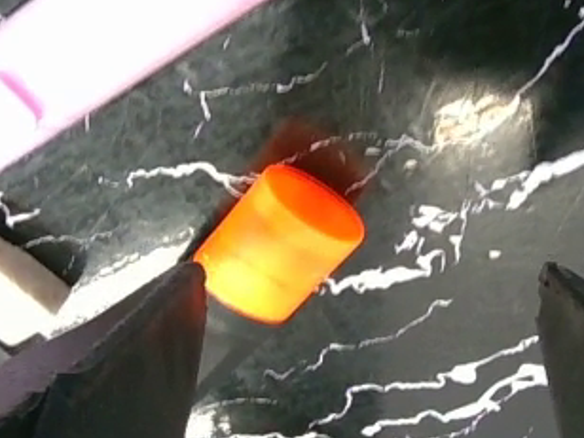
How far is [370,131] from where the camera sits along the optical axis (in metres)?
0.159

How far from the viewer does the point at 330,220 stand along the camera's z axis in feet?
0.526

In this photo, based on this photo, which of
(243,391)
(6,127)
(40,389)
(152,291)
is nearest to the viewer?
(40,389)

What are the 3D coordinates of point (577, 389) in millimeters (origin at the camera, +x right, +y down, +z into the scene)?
(47, 28, 119)

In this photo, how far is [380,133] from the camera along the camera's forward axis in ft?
0.520

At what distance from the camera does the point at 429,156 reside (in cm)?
15.9

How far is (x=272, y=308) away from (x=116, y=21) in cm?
7.2

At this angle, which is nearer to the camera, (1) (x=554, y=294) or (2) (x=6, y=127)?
(1) (x=554, y=294)

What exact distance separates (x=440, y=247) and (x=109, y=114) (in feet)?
0.267

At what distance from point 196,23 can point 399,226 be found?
0.067 m

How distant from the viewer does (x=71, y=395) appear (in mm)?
91

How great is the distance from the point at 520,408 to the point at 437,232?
67 mm

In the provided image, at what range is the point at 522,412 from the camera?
0.205 meters

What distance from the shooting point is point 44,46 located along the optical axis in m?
0.145

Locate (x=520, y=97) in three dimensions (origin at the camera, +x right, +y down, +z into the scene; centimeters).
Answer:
(4.7, -2.5, 14.7)

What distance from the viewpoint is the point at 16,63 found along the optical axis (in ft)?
0.484

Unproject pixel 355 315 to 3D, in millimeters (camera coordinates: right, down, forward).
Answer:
(17, 25, 194)

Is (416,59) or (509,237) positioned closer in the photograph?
(416,59)

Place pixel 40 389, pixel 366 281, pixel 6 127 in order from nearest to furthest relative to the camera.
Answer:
pixel 40 389 → pixel 6 127 → pixel 366 281

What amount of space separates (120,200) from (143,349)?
2.93 inches

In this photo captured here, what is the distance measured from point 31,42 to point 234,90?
0.131 feet

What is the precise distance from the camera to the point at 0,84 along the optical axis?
14.9 centimetres
